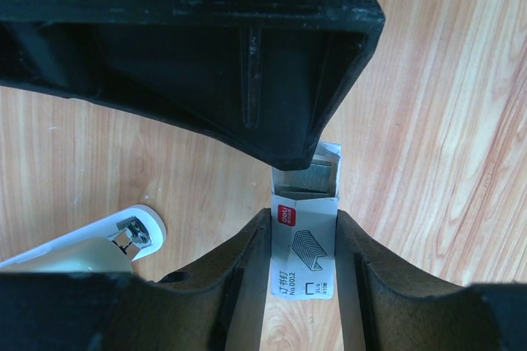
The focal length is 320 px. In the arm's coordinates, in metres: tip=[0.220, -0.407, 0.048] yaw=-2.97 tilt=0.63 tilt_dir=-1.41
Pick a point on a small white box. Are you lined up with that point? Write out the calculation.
Small white box: at (305, 189)
Where the gripper would land if it went straight down: (302, 215)
Gap right in the picture: about 0.001 m
Gap up in the picture: about 0.018 m
Picture right, in the arm's axes = (cos(yaw), sin(yaw)) = (cos(-2.97), sin(-2.97)) = (-0.985, -0.171)
Picture up, in the arm's axes = (-sin(yaw), cos(yaw)) = (0.171, -0.985)
Move = gap right * picture right + gap up * picture up = 0.001 * (-0.985, -0.171) + 0.018 * (0.171, -0.985) = (0.002, -0.018) m
Goal = tip + move = (0.220, -0.407) + (0.002, -0.018) = (0.222, -0.425) m
Distance to move = sqrt(0.002^2 + (-0.018)^2) = 0.018 m
Lined up (within 0.02 m)? 0.018 < 0.02, so yes
